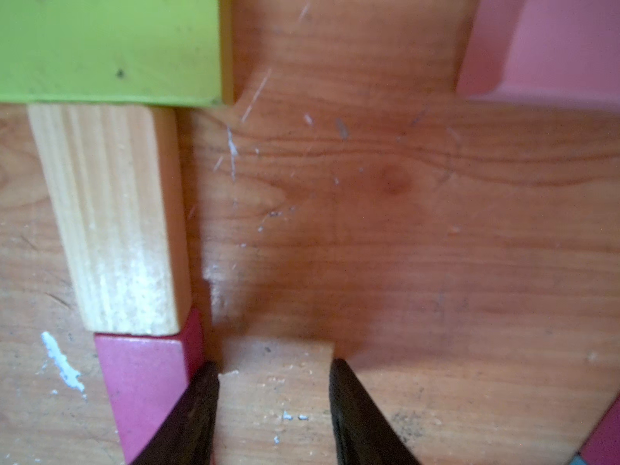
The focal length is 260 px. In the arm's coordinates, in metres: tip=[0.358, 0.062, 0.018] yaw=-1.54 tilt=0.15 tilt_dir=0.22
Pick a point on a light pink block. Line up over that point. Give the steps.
Light pink block: pixel (149, 367)
Spot straight below the gripper: (277, 365)
Error right in the image ≈ -0.042 m
Error up in the image ≈ 0.011 m
Image right, in the arm's axes = (cos(yaw), sin(yaw)) = (cos(-1.54), sin(-1.54)) = (0.031, -1.000)
Image up, in the arm's axes = (-sin(yaw), cos(yaw)) = (1.000, 0.031)
Move = error right · image right + error up · image up = -0.042 · (0.031, -1.000) + 0.011 · (1.000, 0.031) = (0.010, 0.042) m
New position = tip + move = (0.358, 0.062) + (0.010, 0.042) = (0.368, 0.104) m
Distance to move = √(0.010² + 0.042²) = 0.043 m
Lined up already (within 0.02 m)? 0.043 ≥ 0.02, so no
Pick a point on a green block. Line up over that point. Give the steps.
Green block: pixel (15, 50)
Spot straight below the gripper: (277, 365)
Error right in the image ≈ -0.058 m
Error up in the image ≈ 0.095 m
Image right, in the arm's axes = (cos(yaw), sin(yaw)) = (cos(-1.54), sin(-1.54)) = (0.031, -1.000)
Image up, in the arm's axes = (-sin(yaw), cos(yaw)) = (1.000, 0.031)
Move = error right · image right + error up · image up = -0.058 · (0.031, -1.000) + 0.095 · (1.000, 0.031) = (0.093, 0.061) m
New position = tip + move = (0.358, 0.062) + (0.093, 0.061) = (0.451, 0.123) m
Distance to move = √(0.093² + 0.061²) = 0.111 m
Lined up already (within 0.02 m)? 0.111 ≥ 0.02, so no
